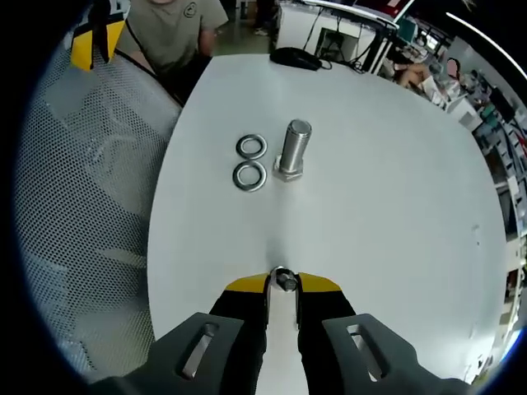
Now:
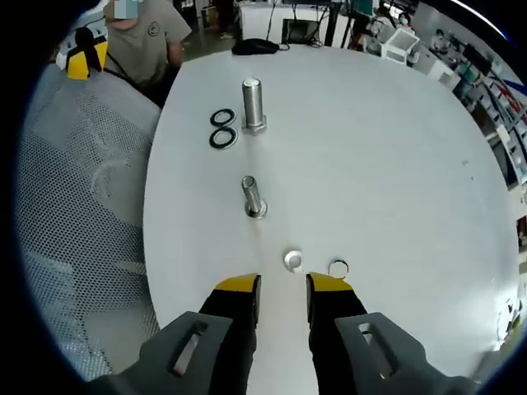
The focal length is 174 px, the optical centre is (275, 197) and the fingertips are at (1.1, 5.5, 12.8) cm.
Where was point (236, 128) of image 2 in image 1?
[265, 167]
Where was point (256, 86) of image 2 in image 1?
[305, 136]
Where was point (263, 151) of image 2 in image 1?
[293, 203]
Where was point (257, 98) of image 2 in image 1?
[301, 146]
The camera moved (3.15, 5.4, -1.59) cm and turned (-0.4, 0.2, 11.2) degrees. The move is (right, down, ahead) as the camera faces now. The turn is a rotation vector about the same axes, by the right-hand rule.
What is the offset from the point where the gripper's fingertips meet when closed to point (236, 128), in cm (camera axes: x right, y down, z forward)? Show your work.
In image 1: (265, 167)
Lens distortion: too large to triangulate
Depth by eye ≈ 20.4 cm
Right of the camera ≈ -4.8 cm
Down from the camera ≈ -8.7 cm
Offset = (right, down, depth) - fingertips = (-4.8, -8.7, 20.4) - (1.1, 5.5, 12.8) = (-5.9, -14.2, 7.6) cm
Between the fingers? no
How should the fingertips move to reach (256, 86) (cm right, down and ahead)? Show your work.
In image 1: (305, 136)
Lens distortion: too large to triangulate
Depth by eye ≈ 14.2 cm
Right of the camera ≈ -1.8 cm
Down from the camera ≈ -10.6 cm
Offset = (right, down, depth) - fingertips = (-1.8, -10.6, 14.2) - (1.1, 5.5, 12.8) = (-2.9, -16.1, 1.4) cm
Between the fingers? no
